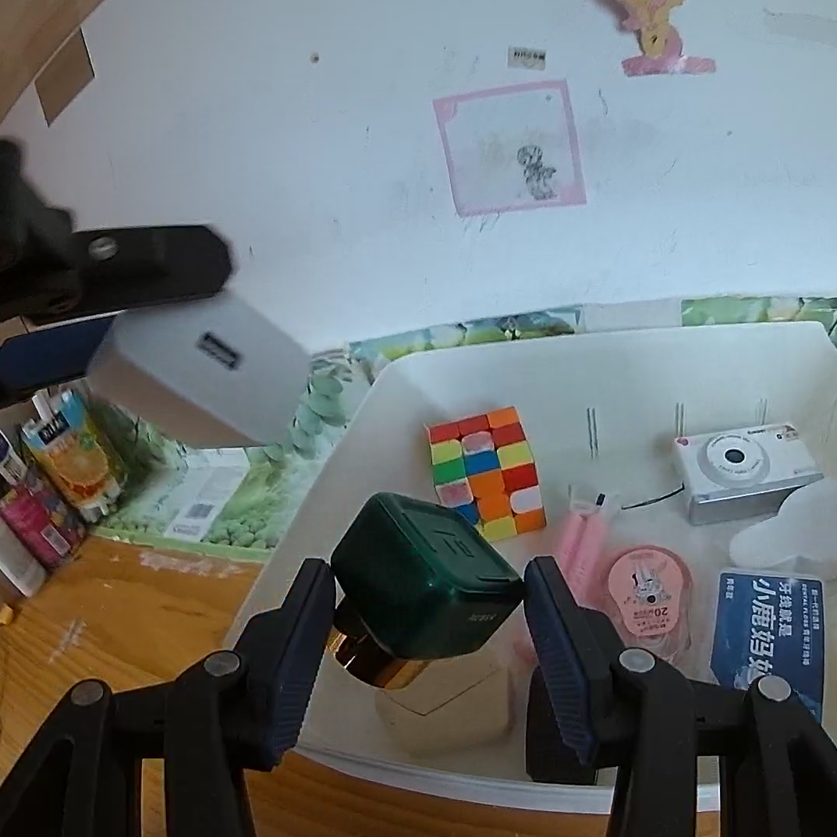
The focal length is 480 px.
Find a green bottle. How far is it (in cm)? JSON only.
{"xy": [423, 595], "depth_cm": 9.9}
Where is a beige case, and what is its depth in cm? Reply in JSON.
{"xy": [445, 705], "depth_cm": 18.6}
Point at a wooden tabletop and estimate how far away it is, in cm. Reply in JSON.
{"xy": [110, 612], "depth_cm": 32.3}
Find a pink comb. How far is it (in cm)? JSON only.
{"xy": [584, 541], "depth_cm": 23.9}
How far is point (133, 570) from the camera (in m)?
0.360
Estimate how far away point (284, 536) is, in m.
0.205
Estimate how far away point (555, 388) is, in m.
0.299
